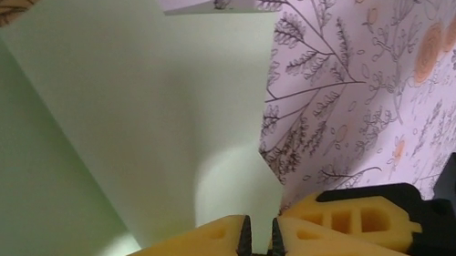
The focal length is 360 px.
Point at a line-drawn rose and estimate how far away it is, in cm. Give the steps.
Position in the image: (429, 51)
Endpoints: (419, 84), (436, 23)
Apparent size = √((436 - 419)² + (84 - 23)²) = 63 px
Actual size ≈ 3.9 cm
Distance = focal length · actual size / apparent size = 360 · 3.9 / 63 = 22.3 cm
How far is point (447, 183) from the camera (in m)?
0.14
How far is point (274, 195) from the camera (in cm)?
13.7
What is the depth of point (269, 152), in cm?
13.0
